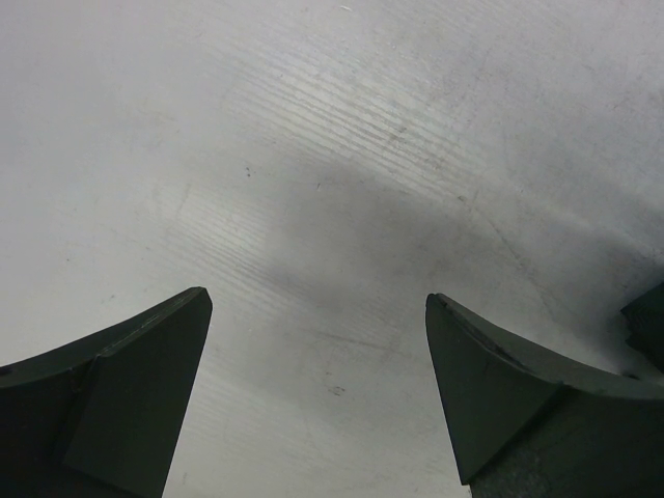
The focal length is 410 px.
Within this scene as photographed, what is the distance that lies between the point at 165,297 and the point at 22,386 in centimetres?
18.0

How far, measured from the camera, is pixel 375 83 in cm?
20.6

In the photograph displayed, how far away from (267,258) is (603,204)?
0.182 meters

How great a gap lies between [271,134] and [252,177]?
0.025 metres

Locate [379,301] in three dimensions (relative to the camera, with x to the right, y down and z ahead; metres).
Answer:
(0.028, 0.027, 0.229)

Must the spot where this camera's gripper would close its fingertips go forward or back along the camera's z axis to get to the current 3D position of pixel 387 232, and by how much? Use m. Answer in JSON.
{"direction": "forward", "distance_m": 0.072}

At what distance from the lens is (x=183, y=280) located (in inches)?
9.15

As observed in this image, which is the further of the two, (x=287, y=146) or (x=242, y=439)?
(x=242, y=439)

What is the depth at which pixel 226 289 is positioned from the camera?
23.2 centimetres

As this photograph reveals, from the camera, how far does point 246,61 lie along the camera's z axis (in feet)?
0.677

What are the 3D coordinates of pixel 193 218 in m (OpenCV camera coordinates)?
(-0.075, -0.019, 0.225)

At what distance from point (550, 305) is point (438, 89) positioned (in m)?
0.132

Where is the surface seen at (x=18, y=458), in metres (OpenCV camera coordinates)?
(-0.048, 0.032, 0.062)

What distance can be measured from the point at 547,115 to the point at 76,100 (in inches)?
9.66

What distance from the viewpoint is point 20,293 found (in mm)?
239

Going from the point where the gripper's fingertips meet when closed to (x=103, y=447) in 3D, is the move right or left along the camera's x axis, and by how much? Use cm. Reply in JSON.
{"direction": "left", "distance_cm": 4.1}

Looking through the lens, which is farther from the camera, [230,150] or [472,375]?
[230,150]

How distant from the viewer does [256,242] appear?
22.6 cm

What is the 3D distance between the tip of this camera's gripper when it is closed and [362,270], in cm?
8.1

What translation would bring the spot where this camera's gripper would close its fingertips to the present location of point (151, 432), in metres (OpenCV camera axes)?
(-0.041, 0.029, -0.045)

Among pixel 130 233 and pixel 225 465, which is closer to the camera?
pixel 130 233

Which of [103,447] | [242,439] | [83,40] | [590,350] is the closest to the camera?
[103,447]

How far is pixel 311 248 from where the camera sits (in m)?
0.225

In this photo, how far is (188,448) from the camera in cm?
25.5

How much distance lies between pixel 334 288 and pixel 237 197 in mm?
73

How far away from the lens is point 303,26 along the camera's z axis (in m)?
0.202

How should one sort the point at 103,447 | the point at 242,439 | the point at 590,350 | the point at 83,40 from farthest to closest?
the point at 242,439 → the point at 590,350 → the point at 83,40 → the point at 103,447
